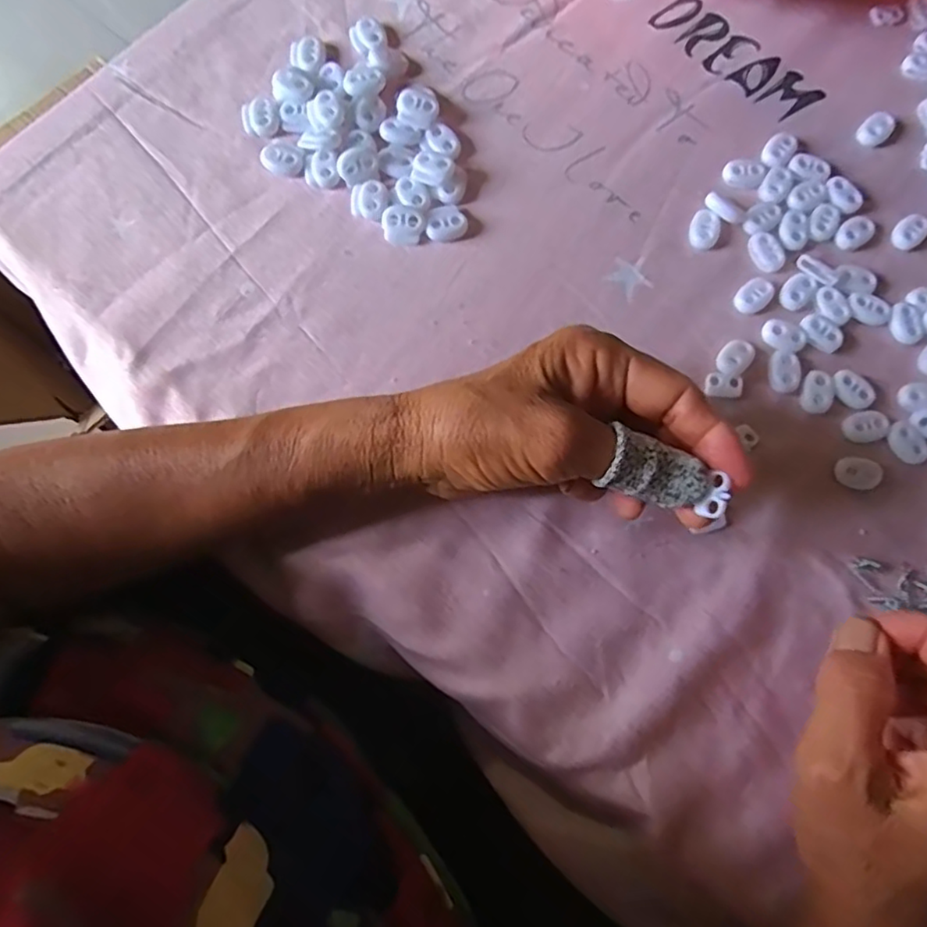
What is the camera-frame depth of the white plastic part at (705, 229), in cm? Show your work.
Edge pixels: (704, 208), (704, 251)
Real size across the view ≈ 2.3 cm
Size in pixels = 251 - 208 = 43 px
Focal length ≈ 620 px
Depth = focal length × real size / size in pixels = 620 × 2.3 / 43 = 33.2 cm
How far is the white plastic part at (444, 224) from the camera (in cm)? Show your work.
Edge pixels: (426, 224), (468, 224)
Real size across the view ≈ 2.2 cm
Size in pixels = 468 - 426 = 42 px
Depth = focal length × real size / size in pixels = 620 × 2.2 / 42 = 32.5 cm
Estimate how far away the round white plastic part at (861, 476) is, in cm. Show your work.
Edge pixels: (833, 469), (883, 478)
Real size across the view ≈ 2.5 cm
Size in pixels = √((883 - 833)² + (478 - 469)²) = 51 px
Depth = focal length × real size / size in pixels = 620 × 2.5 / 51 = 30.4 cm
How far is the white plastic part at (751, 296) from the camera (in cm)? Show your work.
Edge pixels: (739, 312), (770, 281)
Real size across the view ≈ 2.3 cm
Size in pixels = √((770 - 739)² + (312 - 281)²) = 44 px
Depth = focal length × real size / size in pixels = 620 × 2.3 / 44 = 32.4 cm
